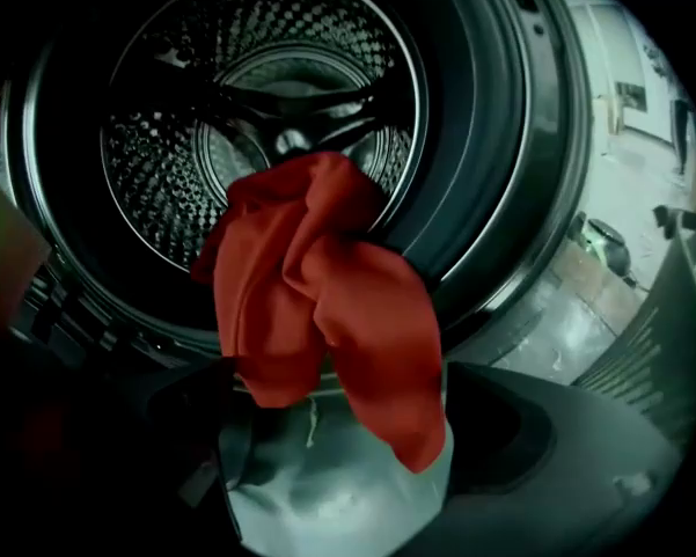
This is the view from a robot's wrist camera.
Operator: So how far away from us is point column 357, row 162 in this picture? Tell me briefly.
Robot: About 42.0 cm.
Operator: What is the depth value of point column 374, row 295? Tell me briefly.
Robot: Estimated at 10.4 cm.
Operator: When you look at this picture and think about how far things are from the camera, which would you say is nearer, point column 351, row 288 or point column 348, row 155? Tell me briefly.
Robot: That's point column 351, row 288.
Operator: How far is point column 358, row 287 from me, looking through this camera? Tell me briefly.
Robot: About 10.6 cm from the camera.
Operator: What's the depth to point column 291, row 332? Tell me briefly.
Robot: Maybe 11.4 cm.
